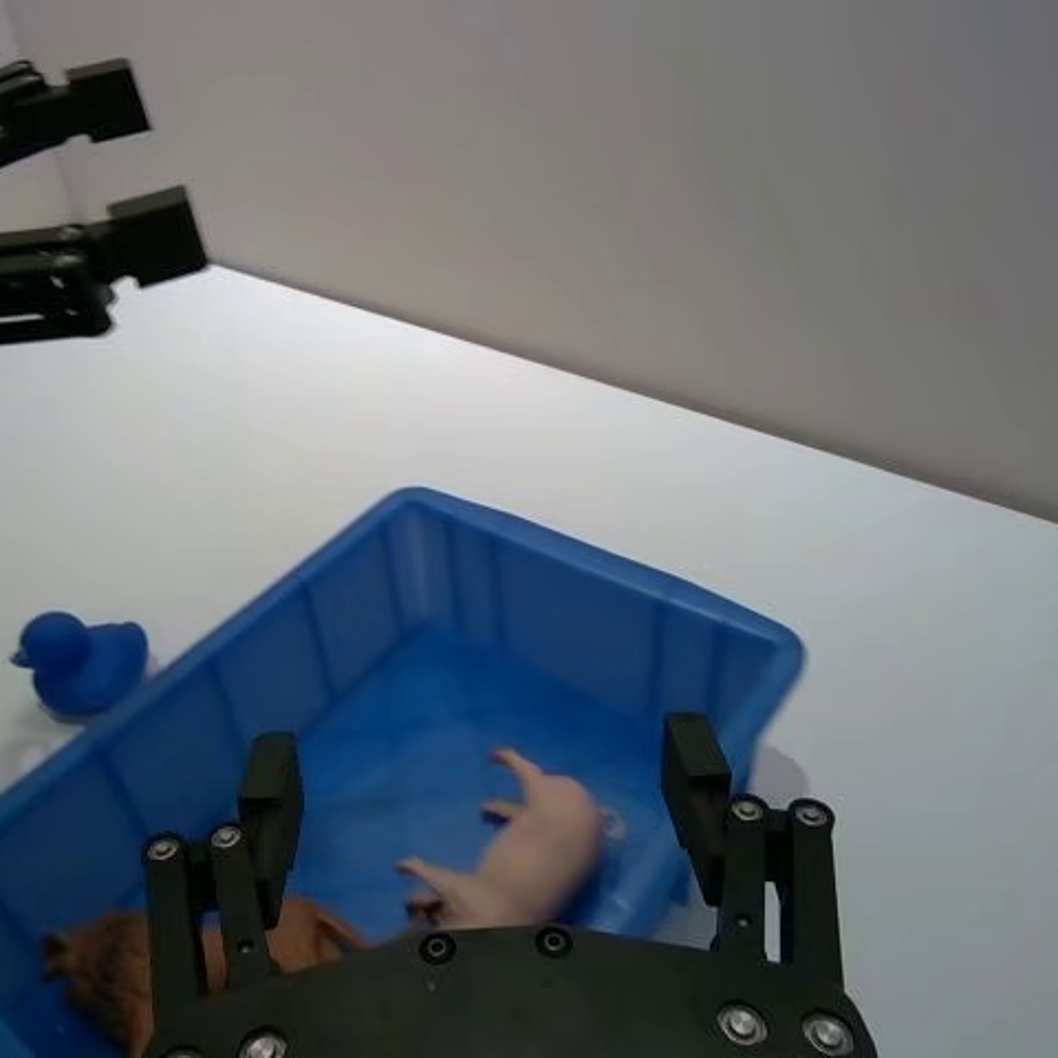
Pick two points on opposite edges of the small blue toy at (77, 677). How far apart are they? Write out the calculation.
Actual span ≈ 4.2 cm
Edges: (71, 718), (85, 624)
Span in pixels = √((85 − 71)² + (718 − 624)²) = 95 px
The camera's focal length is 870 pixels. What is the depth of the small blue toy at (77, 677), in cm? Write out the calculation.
Distance from the camera = focal length × actual span ÷ span in pixels = 870 × 4.2 ÷ 95 = 38.5 cm
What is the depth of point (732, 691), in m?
0.31
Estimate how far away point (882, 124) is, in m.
0.40
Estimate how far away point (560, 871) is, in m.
0.28
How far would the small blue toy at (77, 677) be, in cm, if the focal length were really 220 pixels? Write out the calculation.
Distance from the camera = focal length × actual span ÷ span in pixels = 220 × 4.2 ÷ 95 = 9.7 cm
